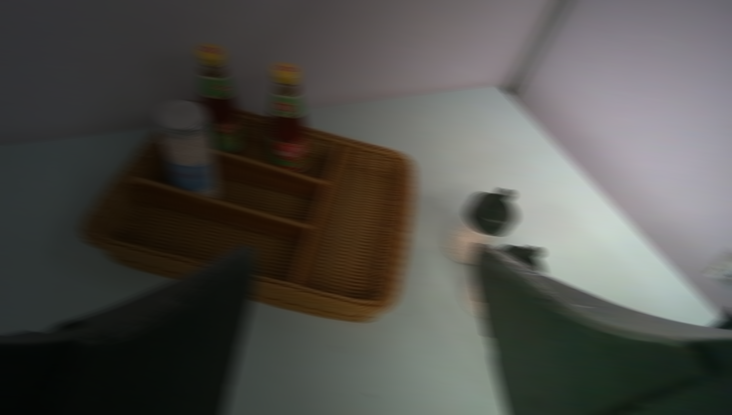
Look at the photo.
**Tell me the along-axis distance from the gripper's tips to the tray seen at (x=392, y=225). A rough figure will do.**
About 263 millimetres, forward only.

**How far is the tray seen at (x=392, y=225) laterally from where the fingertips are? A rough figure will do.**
40 millimetres to the right to line up with the tray seen at (x=392, y=225).

